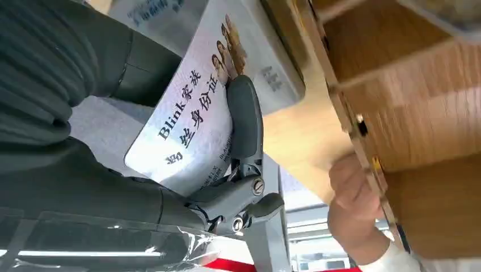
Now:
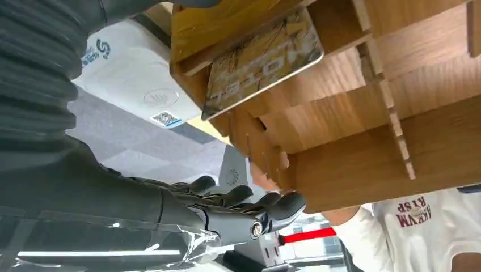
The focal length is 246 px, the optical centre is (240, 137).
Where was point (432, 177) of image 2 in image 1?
out of view
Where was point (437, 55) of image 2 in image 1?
out of view
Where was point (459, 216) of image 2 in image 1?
out of view
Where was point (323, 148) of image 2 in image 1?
[445, 164]
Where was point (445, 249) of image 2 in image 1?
out of view
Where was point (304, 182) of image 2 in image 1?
[419, 211]
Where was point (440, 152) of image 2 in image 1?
out of view
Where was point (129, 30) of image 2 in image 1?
out of view
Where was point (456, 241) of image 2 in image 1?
out of view
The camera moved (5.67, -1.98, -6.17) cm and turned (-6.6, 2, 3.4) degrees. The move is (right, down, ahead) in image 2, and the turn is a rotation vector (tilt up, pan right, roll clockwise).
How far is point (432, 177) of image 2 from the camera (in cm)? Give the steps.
Same point in image 1: out of view, so can't triangulate
Depth by eye ≈ 17.8 cm
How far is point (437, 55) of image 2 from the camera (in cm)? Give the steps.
Same point in image 1: out of view, so can't triangulate
Depth by eye ≈ 14.8 cm
